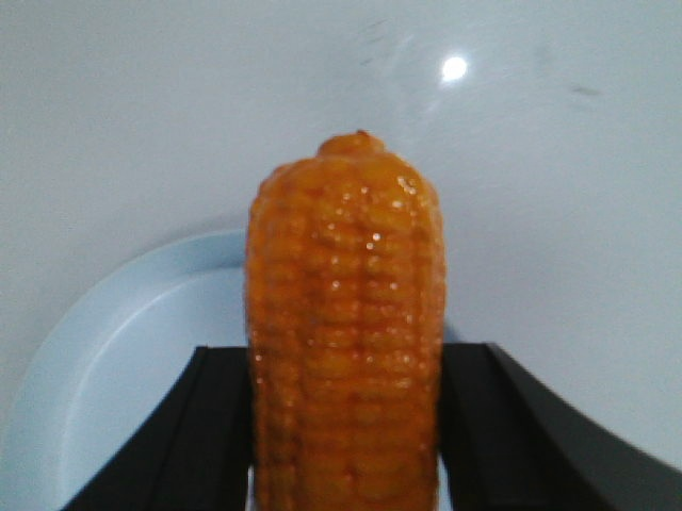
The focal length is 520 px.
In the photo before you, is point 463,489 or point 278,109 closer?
point 463,489

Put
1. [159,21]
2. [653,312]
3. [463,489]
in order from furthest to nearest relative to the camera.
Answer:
[159,21]
[653,312]
[463,489]

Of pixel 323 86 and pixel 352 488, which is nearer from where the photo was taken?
pixel 352 488

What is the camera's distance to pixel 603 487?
2.67 inches

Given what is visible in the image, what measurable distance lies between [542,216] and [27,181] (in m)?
0.214

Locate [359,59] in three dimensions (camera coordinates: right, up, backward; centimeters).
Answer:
(0.9, 7.8, -22.3)

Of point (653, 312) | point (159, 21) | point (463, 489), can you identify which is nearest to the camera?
point (463, 489)

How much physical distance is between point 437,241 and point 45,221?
0.185 m

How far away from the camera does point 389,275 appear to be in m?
0.095

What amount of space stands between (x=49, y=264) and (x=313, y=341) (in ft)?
0.560

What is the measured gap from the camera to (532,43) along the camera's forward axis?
21.9 centimetres

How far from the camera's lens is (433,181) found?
0.212 metres

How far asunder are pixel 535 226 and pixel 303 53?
0.395ft

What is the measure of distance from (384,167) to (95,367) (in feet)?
0.534

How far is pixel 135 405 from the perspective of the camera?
204 mm

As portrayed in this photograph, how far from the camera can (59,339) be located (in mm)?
199

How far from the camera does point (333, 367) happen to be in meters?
0.093

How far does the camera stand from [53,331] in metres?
0.196

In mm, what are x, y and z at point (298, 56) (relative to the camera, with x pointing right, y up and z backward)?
(-17, 80, -226)

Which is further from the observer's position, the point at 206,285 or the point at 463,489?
the point at 206,285

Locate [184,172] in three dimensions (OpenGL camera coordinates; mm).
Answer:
(-64, 30, -221)

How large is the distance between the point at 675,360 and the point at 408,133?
0.131 m

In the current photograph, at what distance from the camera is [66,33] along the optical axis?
23.5 cm
